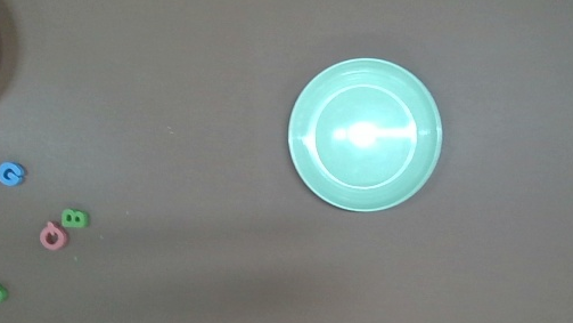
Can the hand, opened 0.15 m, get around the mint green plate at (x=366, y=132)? no
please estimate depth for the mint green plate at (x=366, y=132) ~0.595 m
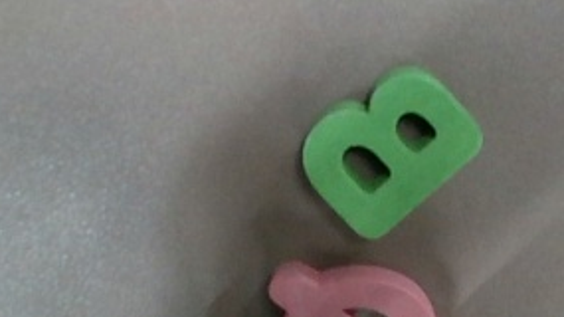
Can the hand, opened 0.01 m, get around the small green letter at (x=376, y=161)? no
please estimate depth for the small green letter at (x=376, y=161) ~0.149 m
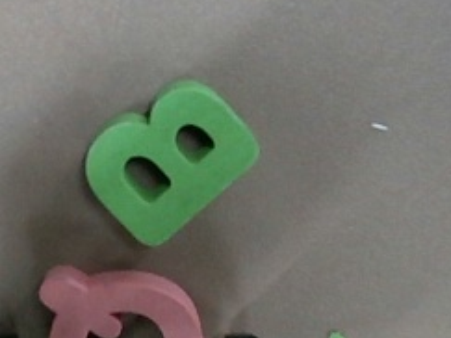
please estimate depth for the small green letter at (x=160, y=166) ~0.140 m
